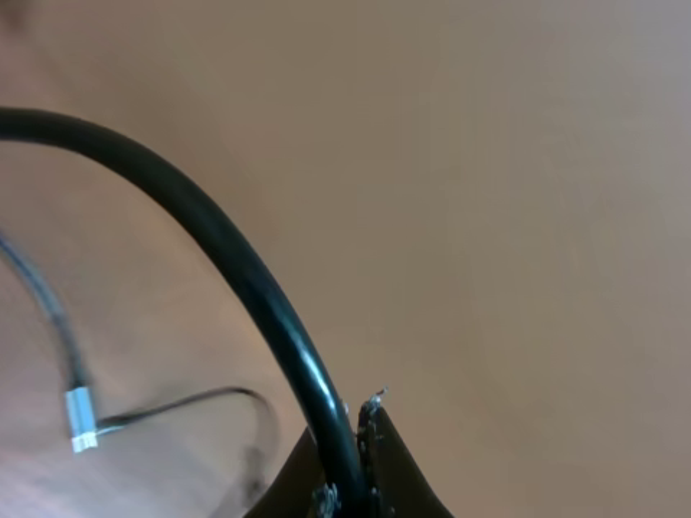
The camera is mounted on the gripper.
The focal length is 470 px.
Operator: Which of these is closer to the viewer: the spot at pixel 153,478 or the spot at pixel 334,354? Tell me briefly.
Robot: It looks like the spot at pixel 153,478 is nearer.
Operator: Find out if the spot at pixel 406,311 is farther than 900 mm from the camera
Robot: no
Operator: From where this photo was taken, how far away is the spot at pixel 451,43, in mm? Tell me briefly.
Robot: It's 336 mm away.
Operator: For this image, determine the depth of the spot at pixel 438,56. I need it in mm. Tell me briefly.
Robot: Looks like 343 mm.
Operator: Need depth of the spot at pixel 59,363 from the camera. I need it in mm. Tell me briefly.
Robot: The depth is 397 mm.
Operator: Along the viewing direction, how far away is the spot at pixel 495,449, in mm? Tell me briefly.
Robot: It's 541 mm away.
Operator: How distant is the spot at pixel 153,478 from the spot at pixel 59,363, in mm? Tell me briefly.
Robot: Estimated: 129 mm.
